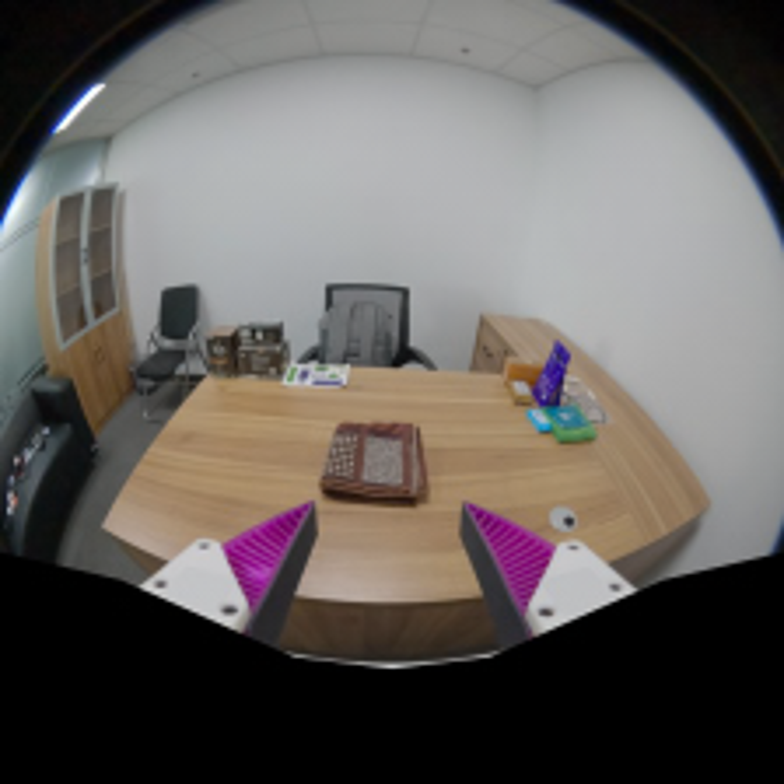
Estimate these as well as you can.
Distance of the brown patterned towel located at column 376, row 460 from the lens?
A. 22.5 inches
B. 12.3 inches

A

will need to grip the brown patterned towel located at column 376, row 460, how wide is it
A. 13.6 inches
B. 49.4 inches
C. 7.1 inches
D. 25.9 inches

C

